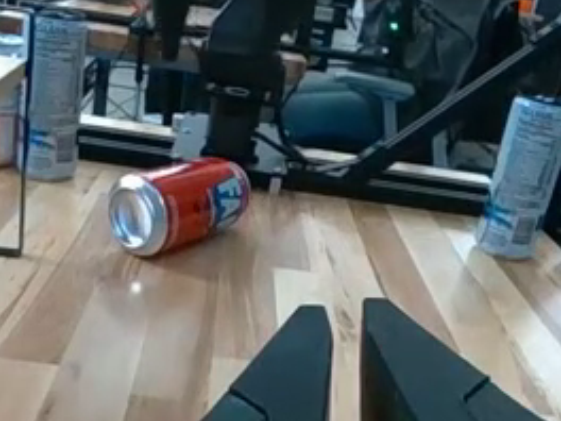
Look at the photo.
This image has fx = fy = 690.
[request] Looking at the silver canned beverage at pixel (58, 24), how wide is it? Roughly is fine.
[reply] 5 centimetres
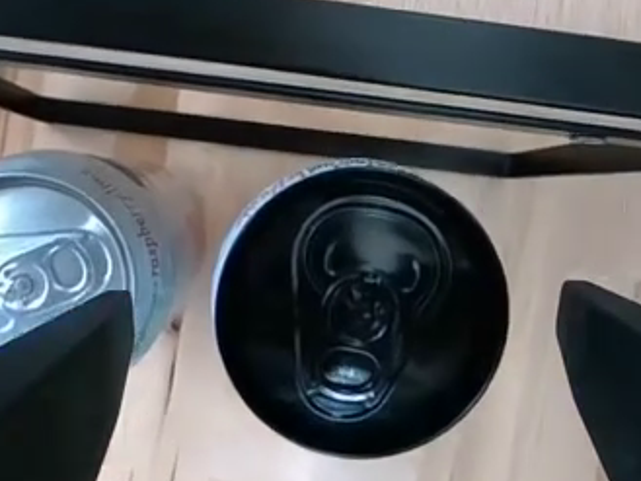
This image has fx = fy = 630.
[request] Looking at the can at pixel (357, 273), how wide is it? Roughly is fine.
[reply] 5 centimetres
